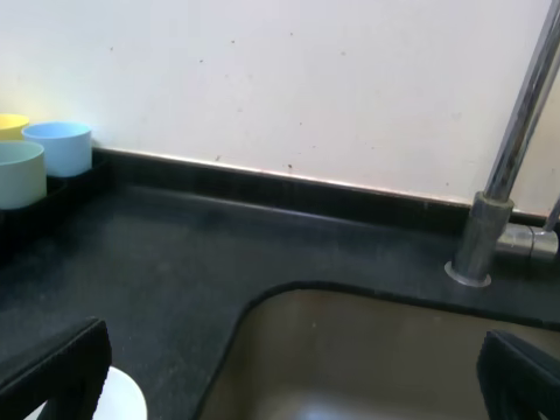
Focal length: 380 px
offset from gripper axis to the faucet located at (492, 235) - 19.0 cm to the right; 12.6 cm down
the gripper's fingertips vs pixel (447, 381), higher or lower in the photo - higher
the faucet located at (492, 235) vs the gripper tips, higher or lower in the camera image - higher
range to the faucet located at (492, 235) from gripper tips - 34.2 cm
